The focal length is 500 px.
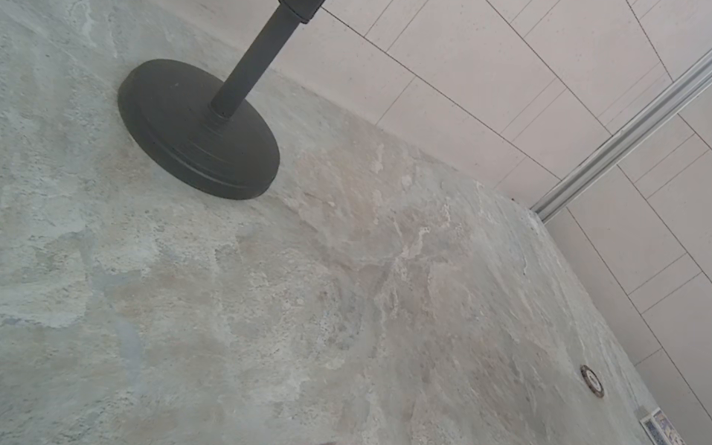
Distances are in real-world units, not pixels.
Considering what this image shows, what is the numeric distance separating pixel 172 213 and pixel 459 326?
24.8 cm

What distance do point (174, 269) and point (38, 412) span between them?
88 mm

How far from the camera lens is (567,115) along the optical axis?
72.4cm

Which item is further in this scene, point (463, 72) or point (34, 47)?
point (463, 72)

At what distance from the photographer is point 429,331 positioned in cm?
39.4

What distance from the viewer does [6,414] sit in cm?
19.4

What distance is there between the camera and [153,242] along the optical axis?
0.28 metres

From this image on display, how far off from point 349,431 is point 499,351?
20.8 centimetres

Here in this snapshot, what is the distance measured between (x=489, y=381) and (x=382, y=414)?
135mm

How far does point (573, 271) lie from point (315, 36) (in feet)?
1.75

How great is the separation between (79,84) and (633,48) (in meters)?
0.68

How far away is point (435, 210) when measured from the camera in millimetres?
548

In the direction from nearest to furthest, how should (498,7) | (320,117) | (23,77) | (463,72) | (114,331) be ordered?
(114,331)
(23,77)
(320,117)
(498,7)
(463,72)

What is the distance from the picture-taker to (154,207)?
29.2cm

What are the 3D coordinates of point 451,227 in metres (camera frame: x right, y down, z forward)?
(0.111, 0.005, 0.552)

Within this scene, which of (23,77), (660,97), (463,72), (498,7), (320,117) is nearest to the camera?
(23,77)

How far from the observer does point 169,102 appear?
0.33 meters

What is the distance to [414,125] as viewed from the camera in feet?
2.11

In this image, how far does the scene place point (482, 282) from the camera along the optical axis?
514mm

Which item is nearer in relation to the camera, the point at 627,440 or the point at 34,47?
the point at 34,47

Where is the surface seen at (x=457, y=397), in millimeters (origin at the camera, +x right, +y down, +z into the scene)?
(77, 119, 365)

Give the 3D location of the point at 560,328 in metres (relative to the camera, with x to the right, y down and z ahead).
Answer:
(0.249, 0.120, 0.578)

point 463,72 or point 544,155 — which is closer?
point 463,72
